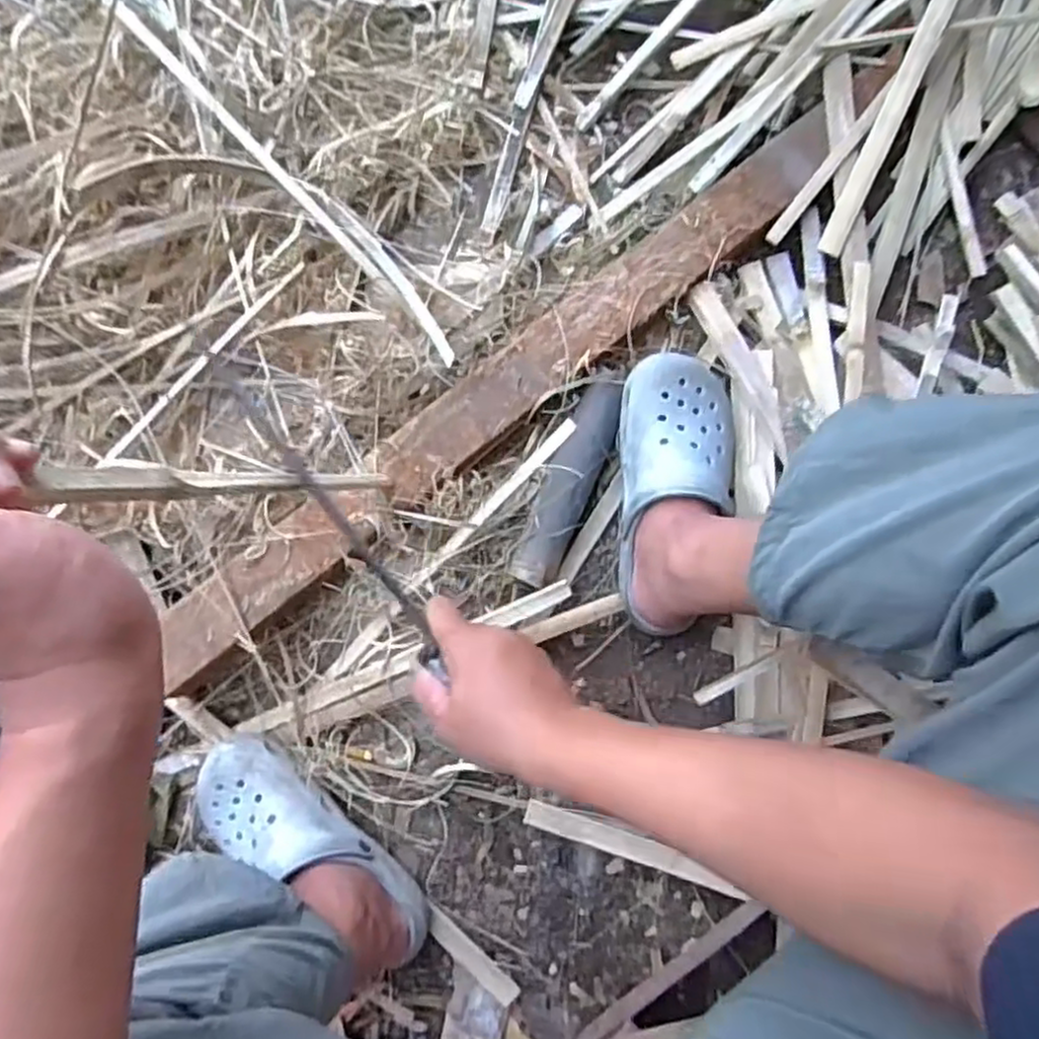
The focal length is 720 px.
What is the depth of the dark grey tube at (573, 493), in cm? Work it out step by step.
Edges: (616, 374), (524, 584)
Physical span ≈ 23.2 cm
Span in the image = √((616 - 524)² + (584 - 374)²) = 229 px
Distance from the camera = focal length × physical span / span in the image = 720 × 23.2 / 229 = 72.9 cm
